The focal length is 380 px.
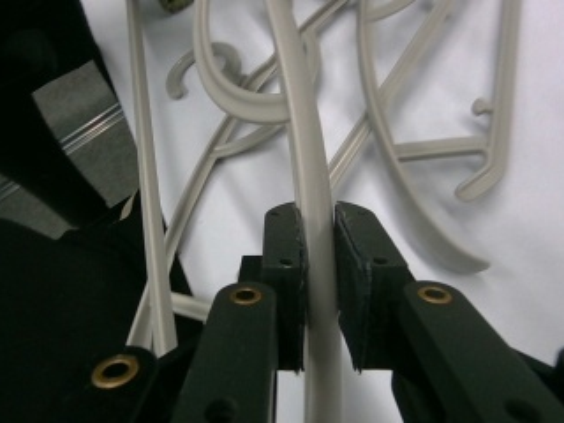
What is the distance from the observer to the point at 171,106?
30.2cm

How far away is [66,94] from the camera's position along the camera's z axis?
1.34 m

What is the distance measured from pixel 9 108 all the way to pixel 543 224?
478 mm

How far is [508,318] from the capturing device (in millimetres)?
171

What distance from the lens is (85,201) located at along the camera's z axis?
532 millimetres

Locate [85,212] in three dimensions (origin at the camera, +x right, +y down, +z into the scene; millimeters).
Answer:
(-277, 1, 539)

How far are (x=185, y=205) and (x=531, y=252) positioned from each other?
19.3cm

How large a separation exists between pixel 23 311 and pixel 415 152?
269 mm

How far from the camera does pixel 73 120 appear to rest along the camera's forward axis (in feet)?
4.14

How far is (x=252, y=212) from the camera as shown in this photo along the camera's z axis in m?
0.23

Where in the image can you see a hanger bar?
[307,159]

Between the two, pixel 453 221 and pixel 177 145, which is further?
pixel 177 145

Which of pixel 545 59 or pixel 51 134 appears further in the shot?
pixel 51 134

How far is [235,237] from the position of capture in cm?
23.0

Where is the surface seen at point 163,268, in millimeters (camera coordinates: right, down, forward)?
(-67, 32, 217)

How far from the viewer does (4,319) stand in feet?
0.84

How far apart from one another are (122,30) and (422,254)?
352 mm

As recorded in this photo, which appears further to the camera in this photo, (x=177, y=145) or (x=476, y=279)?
(x=177, y=145)
